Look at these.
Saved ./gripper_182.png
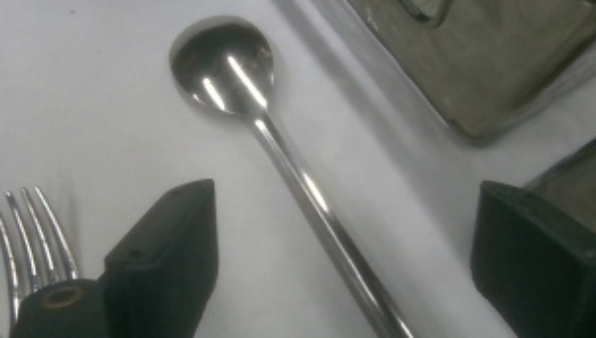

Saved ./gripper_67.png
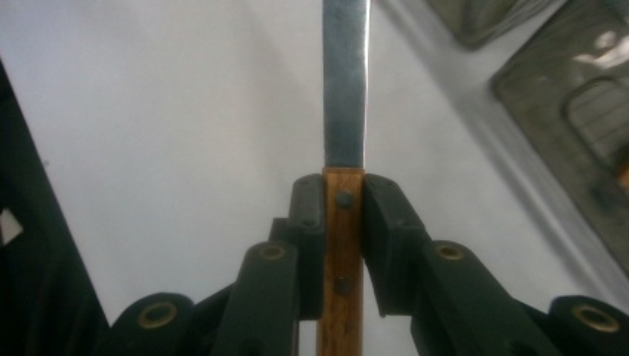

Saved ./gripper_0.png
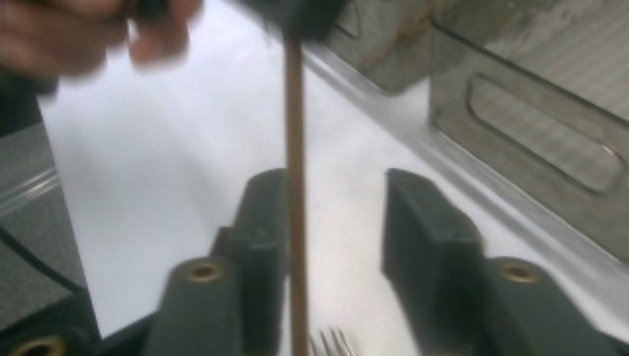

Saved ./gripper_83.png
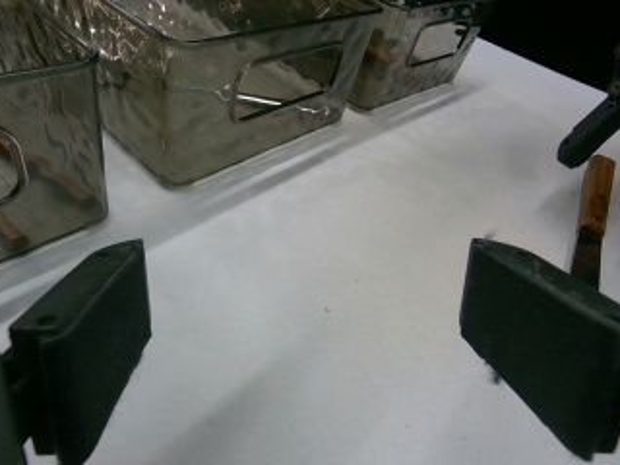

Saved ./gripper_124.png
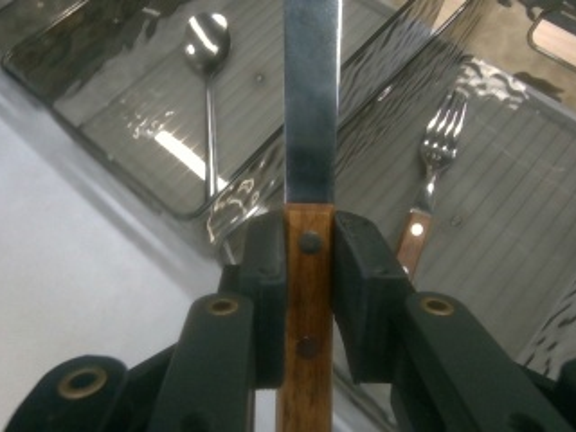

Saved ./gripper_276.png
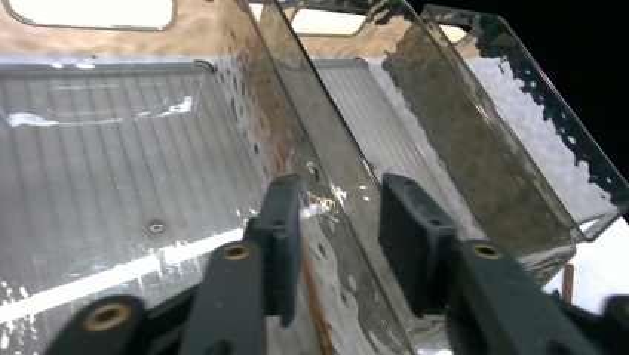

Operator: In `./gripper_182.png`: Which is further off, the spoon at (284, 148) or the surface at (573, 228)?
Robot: The spoon at (284, 148) is the farther one.
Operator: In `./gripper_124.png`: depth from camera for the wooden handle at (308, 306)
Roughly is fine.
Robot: I'd estimate 0.09 m.
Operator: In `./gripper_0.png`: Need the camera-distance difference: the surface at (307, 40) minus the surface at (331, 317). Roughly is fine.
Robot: Something like -0.09 m.
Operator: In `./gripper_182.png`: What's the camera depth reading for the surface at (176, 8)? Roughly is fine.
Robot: About 0.18 m from the camera.
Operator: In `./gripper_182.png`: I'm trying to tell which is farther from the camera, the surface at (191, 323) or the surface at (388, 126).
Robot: The surface at (388, 126) is further.
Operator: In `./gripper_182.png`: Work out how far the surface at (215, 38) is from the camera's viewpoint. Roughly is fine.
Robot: Looks like 0.17 m.
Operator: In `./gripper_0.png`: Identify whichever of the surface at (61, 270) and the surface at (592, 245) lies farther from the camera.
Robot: That would be the surface at (61, 270).
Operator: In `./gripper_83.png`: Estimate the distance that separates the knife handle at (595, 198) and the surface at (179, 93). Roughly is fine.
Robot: approx 0.27 m
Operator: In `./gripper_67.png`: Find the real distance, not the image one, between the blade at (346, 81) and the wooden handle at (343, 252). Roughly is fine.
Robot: Straight line: 0.05 m.
